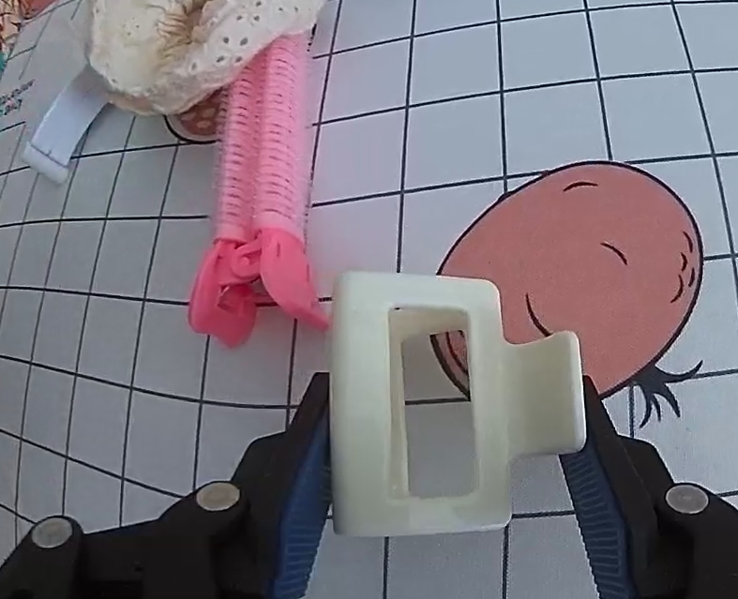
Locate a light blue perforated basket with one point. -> Not in view
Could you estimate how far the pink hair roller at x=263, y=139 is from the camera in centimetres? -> 15.5
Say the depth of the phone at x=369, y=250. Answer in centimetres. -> No phone in this image
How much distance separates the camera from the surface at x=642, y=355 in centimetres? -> 12.6
